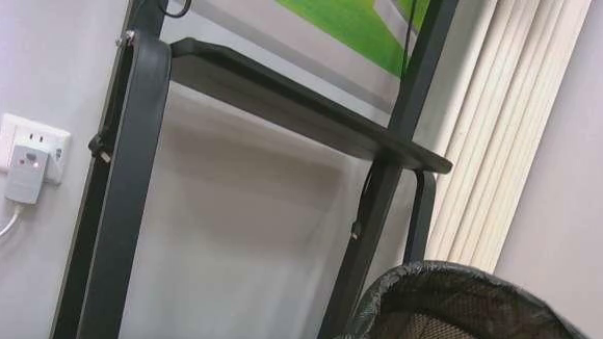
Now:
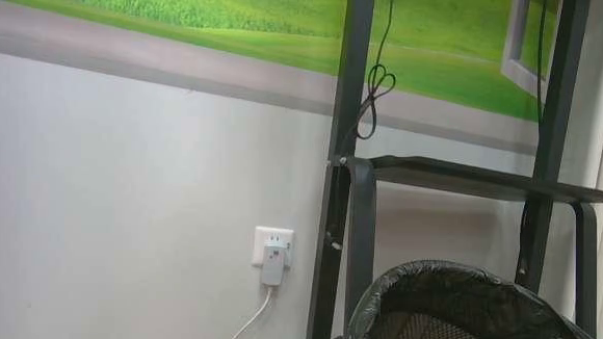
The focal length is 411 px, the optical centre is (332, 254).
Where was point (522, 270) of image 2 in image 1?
[354, 235]
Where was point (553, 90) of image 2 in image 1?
[421, 42]
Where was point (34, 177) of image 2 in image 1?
out of view
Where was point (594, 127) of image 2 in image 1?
[452, 96]
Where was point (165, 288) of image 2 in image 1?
out of view
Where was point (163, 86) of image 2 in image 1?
out of view
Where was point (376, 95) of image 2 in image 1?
out of view
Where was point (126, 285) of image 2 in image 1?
out of view
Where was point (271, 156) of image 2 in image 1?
[40, 14]
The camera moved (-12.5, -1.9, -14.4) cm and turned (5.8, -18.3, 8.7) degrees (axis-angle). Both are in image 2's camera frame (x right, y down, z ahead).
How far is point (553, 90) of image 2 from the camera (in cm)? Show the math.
Same point in image 1: (421, 42)
Lens distortion: small
Without the rotation = (421, 42) rotated by (-5.8, 18.3, -8.7) degrees = (530, 50)
Shift in y = 50 - 90 = -40 px
Pixels from centre = 50 - 254 = -204 px
Depth = (focal length * move down - pixels from centre * move ahead) / shift = (411 * (-1.9) - (-204) * (-14.4)) / (-40) = (-780.9 - 2937.6) / (-40) = -3718.5 / (-40) = 93.0 cm
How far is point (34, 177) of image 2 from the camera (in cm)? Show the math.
Same point in image 1: out of view, so can't triangulate
Estimated depth: about 74.7 cm
